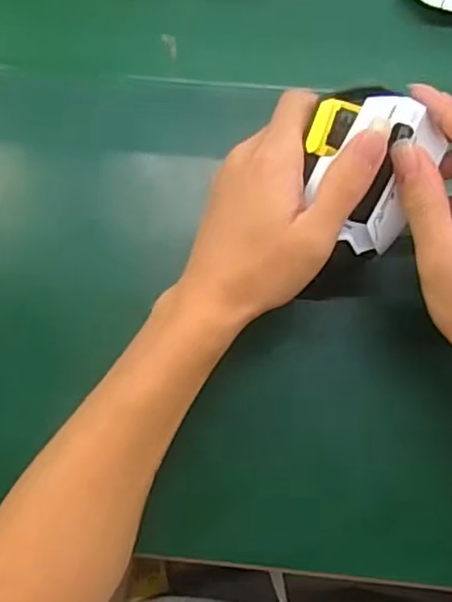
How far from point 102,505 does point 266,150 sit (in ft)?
0.668

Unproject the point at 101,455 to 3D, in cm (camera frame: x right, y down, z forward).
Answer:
(-6.6, 8.2, 33.4)

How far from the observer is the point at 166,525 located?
14.92 inches

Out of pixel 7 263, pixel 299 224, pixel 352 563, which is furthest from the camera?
pixel 7 263

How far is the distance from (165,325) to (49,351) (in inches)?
4.77

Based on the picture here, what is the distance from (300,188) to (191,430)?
163 mm

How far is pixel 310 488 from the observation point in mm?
392

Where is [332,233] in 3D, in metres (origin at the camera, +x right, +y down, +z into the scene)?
(0.053, -0.032, 0.319)

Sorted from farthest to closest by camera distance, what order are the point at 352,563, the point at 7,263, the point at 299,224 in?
the point at 7,263 → the point at 352,563 → the point at 299,224

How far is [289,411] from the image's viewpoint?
1.312 ft

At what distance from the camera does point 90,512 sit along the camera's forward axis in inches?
13.13

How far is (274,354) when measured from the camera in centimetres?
40.1

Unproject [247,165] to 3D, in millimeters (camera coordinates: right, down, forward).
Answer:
(11, -68, 330)

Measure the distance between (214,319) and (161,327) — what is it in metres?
0.030

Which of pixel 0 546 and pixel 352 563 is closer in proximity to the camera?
pixel 0 546

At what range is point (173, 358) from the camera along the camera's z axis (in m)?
0.330

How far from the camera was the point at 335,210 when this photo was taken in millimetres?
317

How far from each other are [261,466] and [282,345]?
3.03 inches

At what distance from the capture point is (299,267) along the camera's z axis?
0.325 metres

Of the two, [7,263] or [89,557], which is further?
[7,263]

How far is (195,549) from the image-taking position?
0.378m

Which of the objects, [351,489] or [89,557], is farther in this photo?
[351,489]
